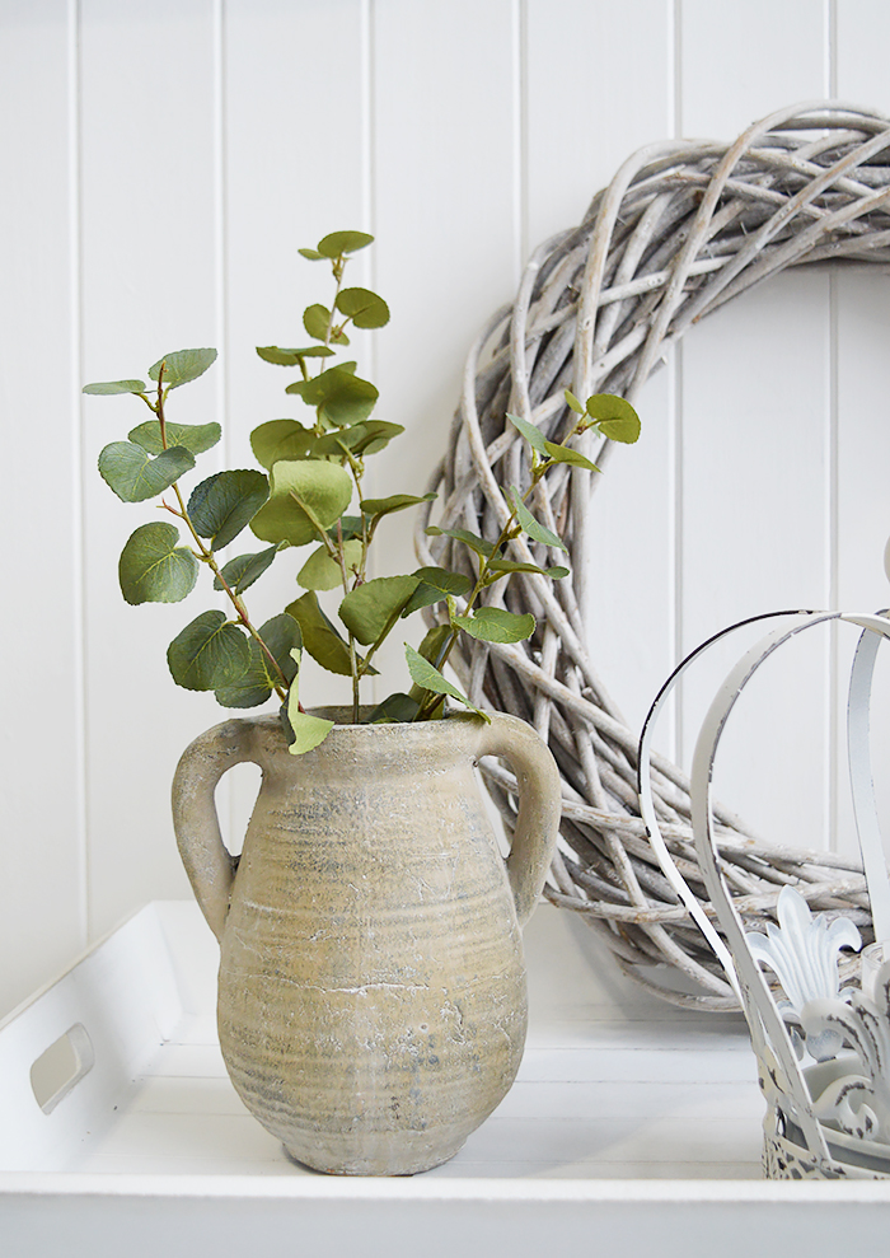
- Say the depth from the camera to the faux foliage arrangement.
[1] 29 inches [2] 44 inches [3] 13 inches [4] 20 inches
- 1
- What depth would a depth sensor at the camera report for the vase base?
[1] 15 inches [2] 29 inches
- 2
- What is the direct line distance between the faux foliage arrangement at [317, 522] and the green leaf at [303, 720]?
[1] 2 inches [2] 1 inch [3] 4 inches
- 3
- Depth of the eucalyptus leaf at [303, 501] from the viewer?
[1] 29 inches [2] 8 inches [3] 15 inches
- 1
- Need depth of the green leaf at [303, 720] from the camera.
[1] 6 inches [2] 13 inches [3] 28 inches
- 3
